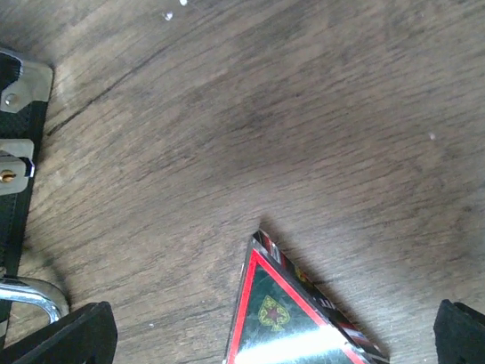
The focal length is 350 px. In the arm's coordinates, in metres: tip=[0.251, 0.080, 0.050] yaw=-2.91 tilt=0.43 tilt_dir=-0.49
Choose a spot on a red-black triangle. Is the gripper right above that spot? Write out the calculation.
Red-black triangle: pixel (295, 345)
Spot straight below the gripper: (300, 286)
Gap right in the picture ≈ -0.001 m
Gap up in the picture ≈ -0.022 m
Picture right, in the arm's axes = (cos(yaw), sin(yaw)) = (cos(-2.91), sin(-2.91)) = (-0.973, -0.230)
Picture up, in the arm's axes = (-sin(yaw), cos(yaw)) = (0.230, -0.973)
Move = gap right × picture right + gap up × picture up = -0.001 × (-0.973, -0.230) + (-0.022) × (0.230, -0.973) = (-0.004, 0.022) m
New position = tip + move = (0.251, 0.080) + (-0.004, 0.022) = (0.247, 0.102) m
Length of the move = √((-0.004)² + 0.022²) = 0.022 m
Lined up (within 0.02 m)? 0.022 ≥ 0.02, so no
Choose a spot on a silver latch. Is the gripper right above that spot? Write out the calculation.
Silver latch: pixel (10, 168)
Spot straight below the gripper: (300, 286)
Gap right in the picture ≈ -0.120 m
Gap up in the picture ≈ 0.040 m
Picture right, in the arm's axes = (cos(yaw), sin(yaw)) = (cos(-2.91), sin(-2.91)) = (-0.973, -0.230)
Picture up, in the arm's axes = (-sin(yaw), cos(yaw)) = (0.230, -0.973)
Move = gap right × picture right + gap up × picture up = -0.120 × (-0.973, -0.230) + 0.040 × (0.230, -0.973) = (0.126, -0.011) m
New position = tip + move = (0.251, 0.080) + (0.126, -0.011) = (0.377, 0.069) m
Length of the move = √(0.126² + (-0.011)²) = 0.126 m
Lined up (within 0.02 m)? 0.126 ≥ 0.02, so no
